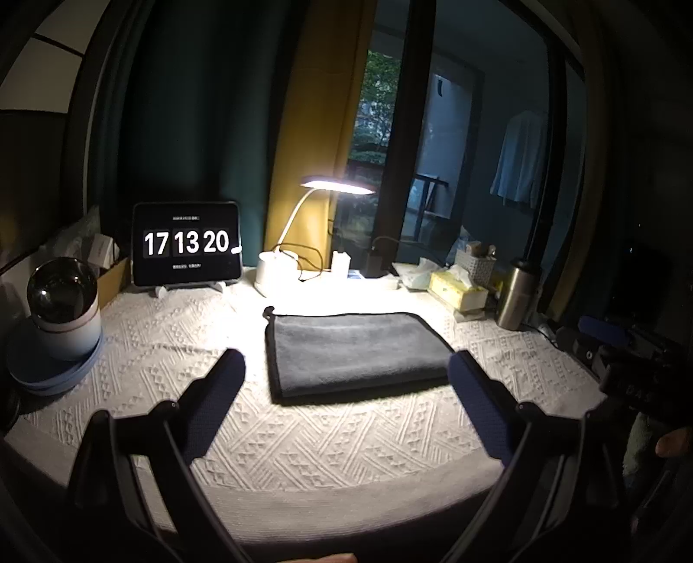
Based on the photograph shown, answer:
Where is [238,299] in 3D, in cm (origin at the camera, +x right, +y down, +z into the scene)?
(-21.6, 4.1, 50.7)

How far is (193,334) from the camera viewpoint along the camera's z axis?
374 millimetres

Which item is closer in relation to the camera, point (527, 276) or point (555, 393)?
point (555, 393)

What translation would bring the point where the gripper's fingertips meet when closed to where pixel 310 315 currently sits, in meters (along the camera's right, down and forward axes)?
(-0.065, 0.034, 0.374)

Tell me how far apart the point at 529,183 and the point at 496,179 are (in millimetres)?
348

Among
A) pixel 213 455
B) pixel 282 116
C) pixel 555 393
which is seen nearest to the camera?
pixel 213 455

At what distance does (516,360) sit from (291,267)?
20.60 inches

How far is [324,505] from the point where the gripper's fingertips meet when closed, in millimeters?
184

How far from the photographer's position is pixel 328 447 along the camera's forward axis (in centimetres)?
24.9

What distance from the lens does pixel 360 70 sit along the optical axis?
454 millimetres

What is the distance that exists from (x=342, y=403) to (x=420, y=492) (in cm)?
15.3

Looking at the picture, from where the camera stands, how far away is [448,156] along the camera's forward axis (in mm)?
2360

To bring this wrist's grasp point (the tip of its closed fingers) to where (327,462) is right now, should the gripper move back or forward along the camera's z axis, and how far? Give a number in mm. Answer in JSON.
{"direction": "forward", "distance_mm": 99}

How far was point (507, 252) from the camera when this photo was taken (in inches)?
75.38

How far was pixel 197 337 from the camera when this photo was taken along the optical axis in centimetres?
37.0

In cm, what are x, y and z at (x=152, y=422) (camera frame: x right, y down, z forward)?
(-5.9, 4.4, 5.7)

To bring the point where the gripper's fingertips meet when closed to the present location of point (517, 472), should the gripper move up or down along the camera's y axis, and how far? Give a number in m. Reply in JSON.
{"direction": "down", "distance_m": 0.018}

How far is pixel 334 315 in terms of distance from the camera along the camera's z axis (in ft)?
1.681

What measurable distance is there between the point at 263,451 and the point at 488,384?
0.244 metres

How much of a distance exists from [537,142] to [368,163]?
1.566 meters

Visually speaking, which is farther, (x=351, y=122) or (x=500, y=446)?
(x=351, y=122)

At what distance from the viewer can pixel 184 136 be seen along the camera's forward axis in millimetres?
452

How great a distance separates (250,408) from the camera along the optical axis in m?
0.277

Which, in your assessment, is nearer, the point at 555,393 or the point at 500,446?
the point at 500,446

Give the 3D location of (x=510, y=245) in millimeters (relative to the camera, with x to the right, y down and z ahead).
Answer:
(1366, -276, 1864)

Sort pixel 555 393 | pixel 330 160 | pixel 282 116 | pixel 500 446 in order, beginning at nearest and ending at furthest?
pixel 500 446
pixel 555 393
pixel 282 116
pixel 330 160

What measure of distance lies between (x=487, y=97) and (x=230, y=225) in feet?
8.322
